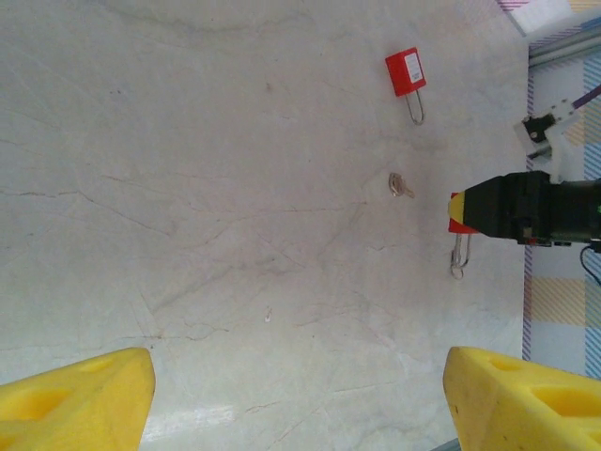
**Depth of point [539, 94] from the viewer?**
That's 79.0 cm.

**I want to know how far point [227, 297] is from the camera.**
27.4 cm from the camera.

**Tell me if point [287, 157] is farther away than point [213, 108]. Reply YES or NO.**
YES

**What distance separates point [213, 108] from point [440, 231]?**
My estimate is 34.3 cm.

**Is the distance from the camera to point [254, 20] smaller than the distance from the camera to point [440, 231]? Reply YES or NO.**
YES

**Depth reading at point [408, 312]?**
Depth: 42.8 cm.

